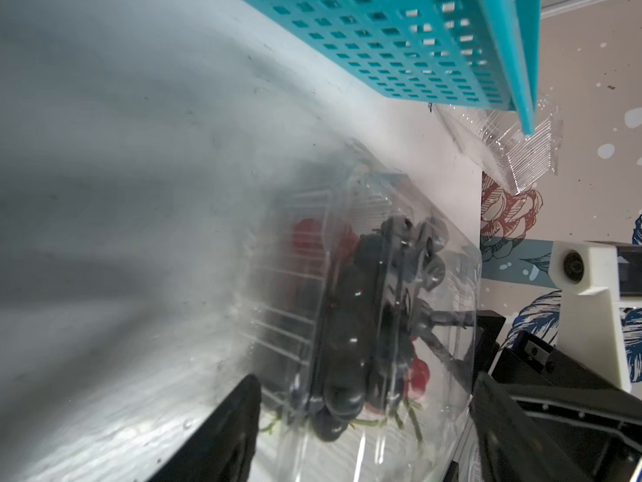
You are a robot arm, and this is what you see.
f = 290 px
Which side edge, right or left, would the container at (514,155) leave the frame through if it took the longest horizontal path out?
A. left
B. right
A. left
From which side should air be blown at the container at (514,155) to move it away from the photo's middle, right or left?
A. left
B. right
A. left
